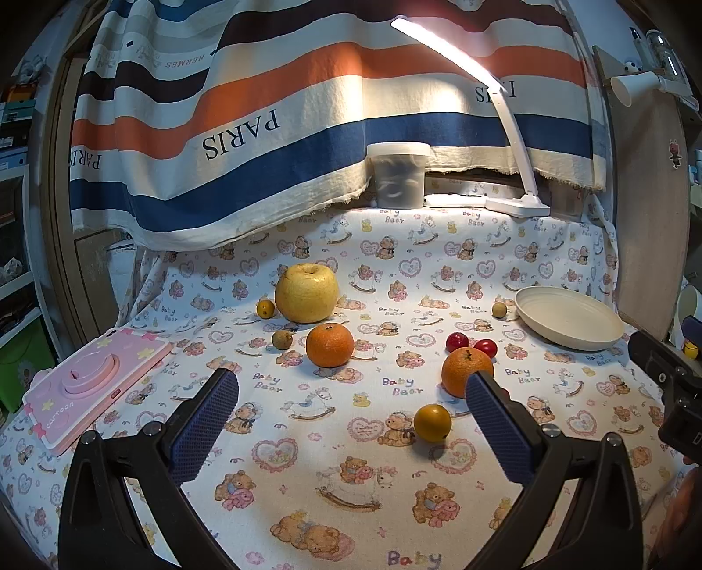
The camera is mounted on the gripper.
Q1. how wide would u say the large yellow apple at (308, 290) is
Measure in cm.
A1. 8.5 cm

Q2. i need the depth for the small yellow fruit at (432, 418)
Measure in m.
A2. 0.171 m

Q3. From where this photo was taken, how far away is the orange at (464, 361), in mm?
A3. 214 mm

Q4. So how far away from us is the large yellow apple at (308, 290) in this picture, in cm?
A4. 34.3 cm

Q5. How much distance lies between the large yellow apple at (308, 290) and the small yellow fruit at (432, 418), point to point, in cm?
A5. 22.6 cm

